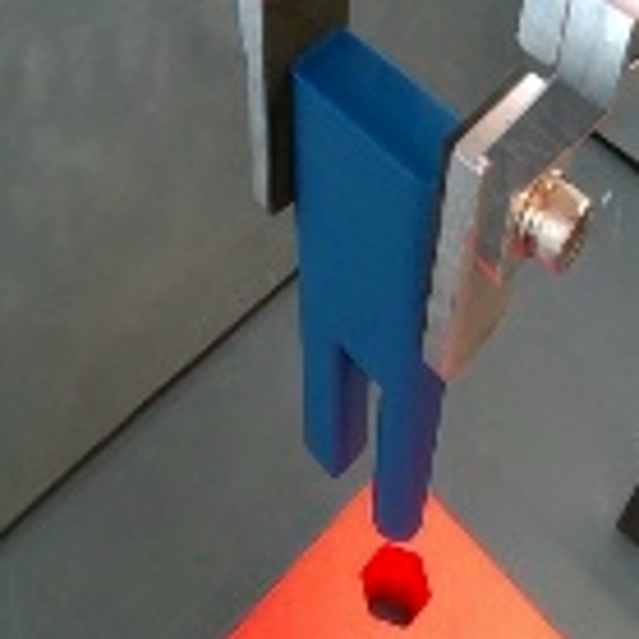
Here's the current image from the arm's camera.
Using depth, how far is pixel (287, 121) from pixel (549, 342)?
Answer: I'd say 39.5 cm.
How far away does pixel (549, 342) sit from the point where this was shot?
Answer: Its depth is about 50.3 cm.
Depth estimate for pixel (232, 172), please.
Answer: About 49.4 cm from the camera.
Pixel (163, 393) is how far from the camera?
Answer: Somewhere near 47.2 cm.
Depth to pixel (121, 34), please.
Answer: That's 45.6 cm.
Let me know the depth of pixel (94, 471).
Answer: 44.2 cm.
